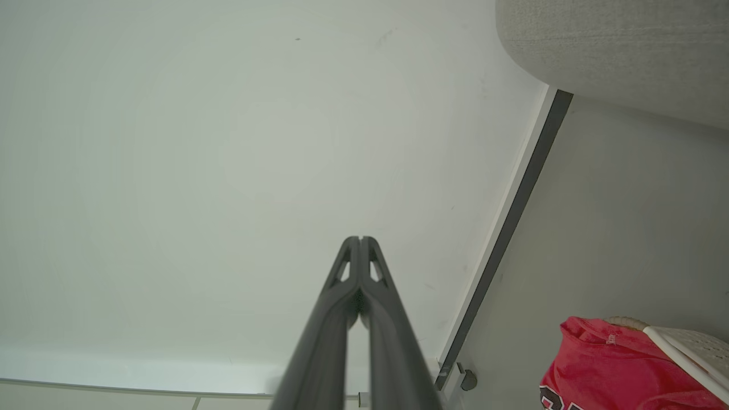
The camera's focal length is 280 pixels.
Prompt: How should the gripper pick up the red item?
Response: Pinch a loose fold of the fabric and lift it gently.

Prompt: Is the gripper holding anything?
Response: No, there is nothing between its fingers.

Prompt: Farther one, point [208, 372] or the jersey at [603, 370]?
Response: point [208, 372]

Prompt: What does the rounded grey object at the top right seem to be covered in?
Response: Woven fabric

